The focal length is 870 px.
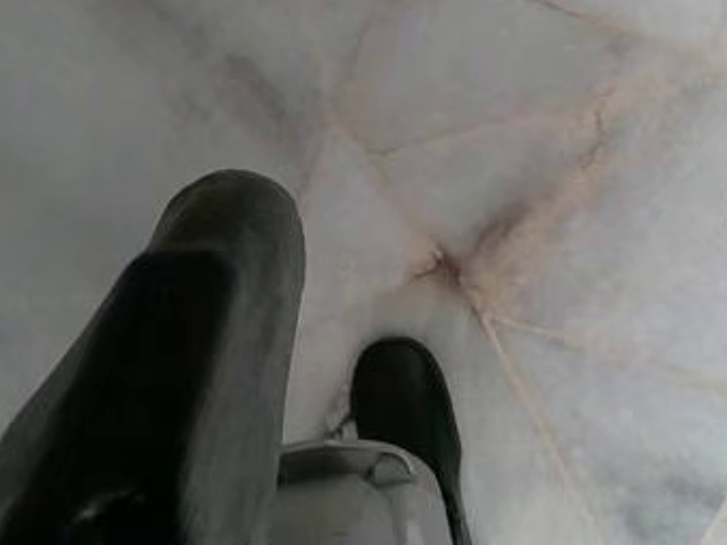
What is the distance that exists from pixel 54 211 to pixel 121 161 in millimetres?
64

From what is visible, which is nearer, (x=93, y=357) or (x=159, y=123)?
(x=93, y=357)

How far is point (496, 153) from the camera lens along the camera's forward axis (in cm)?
64.8

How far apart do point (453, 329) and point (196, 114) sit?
25.7 centimetres

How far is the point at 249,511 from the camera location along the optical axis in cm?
7.8

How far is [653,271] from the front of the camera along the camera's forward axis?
0.638 metres

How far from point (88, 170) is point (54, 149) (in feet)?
0.107

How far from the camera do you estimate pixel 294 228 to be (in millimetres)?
99

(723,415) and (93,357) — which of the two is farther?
(723,415)

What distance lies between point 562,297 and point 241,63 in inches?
12.00

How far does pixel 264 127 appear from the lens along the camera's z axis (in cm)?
66.6

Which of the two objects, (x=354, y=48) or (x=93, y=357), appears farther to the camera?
(x=354, y=48)

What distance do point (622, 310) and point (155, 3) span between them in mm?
432

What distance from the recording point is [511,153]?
2.122 ft

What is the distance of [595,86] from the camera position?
0.641 m

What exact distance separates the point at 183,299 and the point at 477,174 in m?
0.593

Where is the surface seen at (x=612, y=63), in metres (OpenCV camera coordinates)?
(0.192, -0.161, 0.639)

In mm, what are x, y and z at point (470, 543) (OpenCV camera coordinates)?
(80, 197, 656)

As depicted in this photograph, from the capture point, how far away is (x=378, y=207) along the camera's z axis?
2.158 feet

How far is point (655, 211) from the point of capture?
2.090 ft

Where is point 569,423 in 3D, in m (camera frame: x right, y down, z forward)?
(0.153, 0.110, 0.647)
